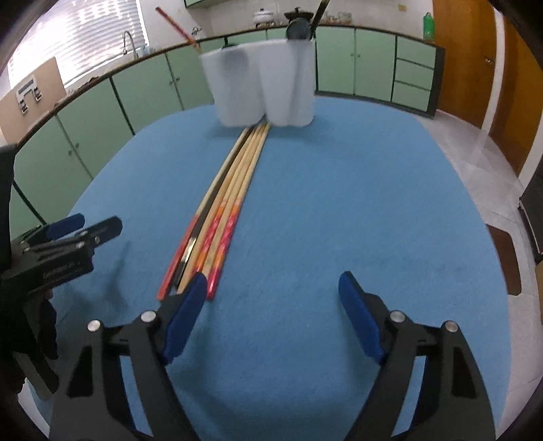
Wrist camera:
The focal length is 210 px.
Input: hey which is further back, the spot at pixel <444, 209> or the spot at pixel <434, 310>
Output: The spot at pixel <444, 209>
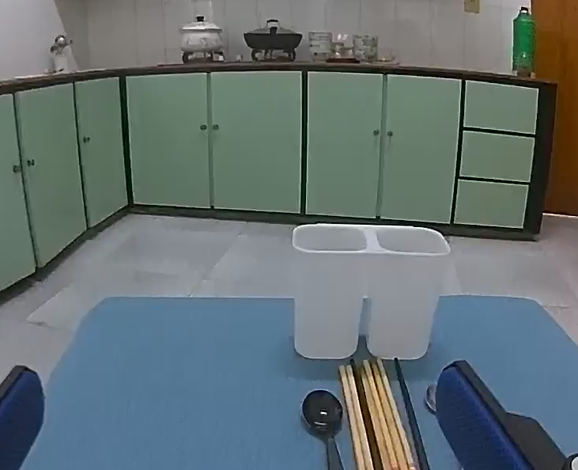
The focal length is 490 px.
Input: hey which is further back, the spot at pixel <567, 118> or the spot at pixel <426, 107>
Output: The spot at pixel <567, 118>
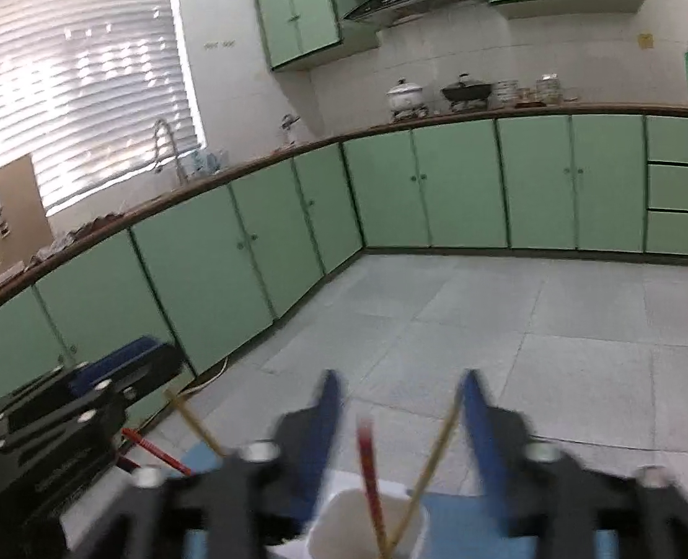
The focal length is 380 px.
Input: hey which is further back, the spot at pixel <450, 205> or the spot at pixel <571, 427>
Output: The spot at pixel <450, 205>
